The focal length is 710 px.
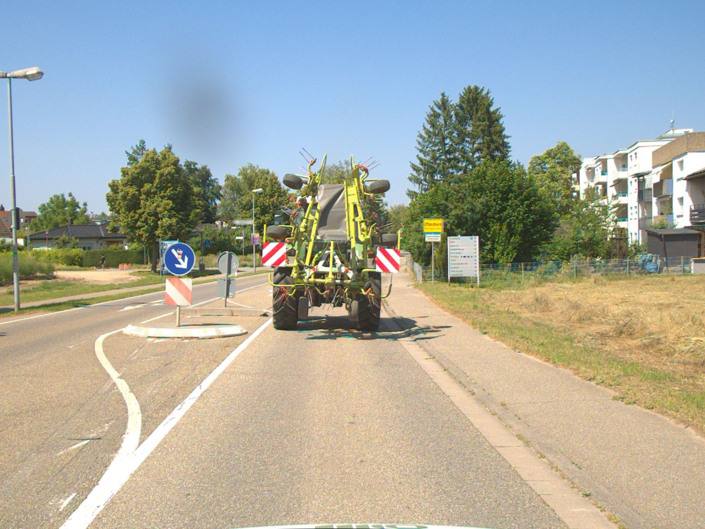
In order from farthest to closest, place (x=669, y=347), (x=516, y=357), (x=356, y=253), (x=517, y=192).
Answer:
1. (x=517, y=192)
2. (x=356, y=253)
3. (x=669, y=347)
4. (x=516, y=357)

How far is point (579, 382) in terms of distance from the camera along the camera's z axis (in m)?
8.57

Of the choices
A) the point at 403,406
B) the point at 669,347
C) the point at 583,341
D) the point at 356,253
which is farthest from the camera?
the point at 356,253

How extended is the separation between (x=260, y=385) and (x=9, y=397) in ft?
9.20

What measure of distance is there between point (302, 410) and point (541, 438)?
2415 mm

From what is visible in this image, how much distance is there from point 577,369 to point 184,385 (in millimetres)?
5057

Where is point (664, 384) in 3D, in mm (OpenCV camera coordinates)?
(3843, 1402, 8879)

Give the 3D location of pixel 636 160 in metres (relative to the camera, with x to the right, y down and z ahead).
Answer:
(30.33, -10.56, 76.75)

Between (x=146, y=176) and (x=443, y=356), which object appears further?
(x=146, y=176)

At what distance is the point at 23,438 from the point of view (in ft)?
19.7

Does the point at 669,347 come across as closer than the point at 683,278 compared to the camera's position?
Yes

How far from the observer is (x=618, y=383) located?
8.47 m

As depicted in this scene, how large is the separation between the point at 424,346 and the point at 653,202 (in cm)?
5869

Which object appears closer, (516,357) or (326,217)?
(516,357)

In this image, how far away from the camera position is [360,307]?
1308 centimetres

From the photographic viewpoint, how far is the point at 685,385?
9085mm

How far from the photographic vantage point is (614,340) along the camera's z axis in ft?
43.2

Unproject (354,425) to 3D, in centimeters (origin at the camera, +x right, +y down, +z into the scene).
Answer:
(2, 144, 670)

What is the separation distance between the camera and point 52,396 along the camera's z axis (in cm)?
785

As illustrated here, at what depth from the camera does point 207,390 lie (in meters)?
8.28

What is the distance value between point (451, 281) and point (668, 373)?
26641 mm

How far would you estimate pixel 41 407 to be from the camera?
721cm

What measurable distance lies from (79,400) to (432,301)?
681 inches
